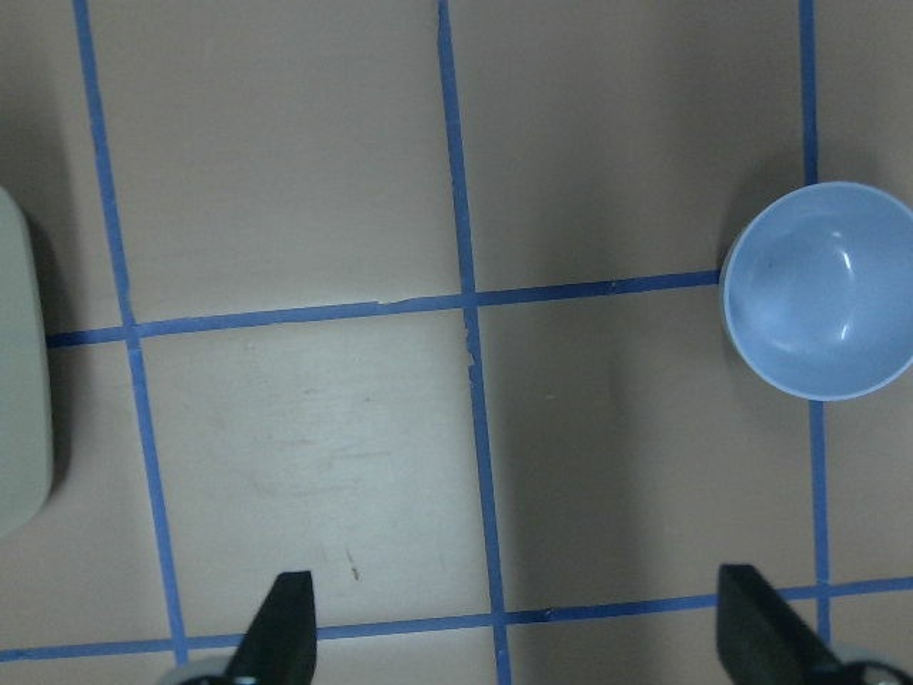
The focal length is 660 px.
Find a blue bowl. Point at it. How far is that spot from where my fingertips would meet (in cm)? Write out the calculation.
Where the fingertips would meet: pixel (511, 582), depth ≈ 16.0 cm
Blue bowl: pixel (816, 281), depth ≈ 45.5 cm
Forward = object depth - fingertip depth = 45.5 - 16.0 = 29.5 cm
Right of the fingertips ≈ 23.3 cm
Down from the fingertips ≈ -10.1 cm
Straight-line distance = √(forward² + right² + down²) = √(29.5² + 23.3² + (-10.1)²) = 38.9 cm
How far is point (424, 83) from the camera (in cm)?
44.6
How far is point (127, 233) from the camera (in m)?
0.460
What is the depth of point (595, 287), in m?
0.462
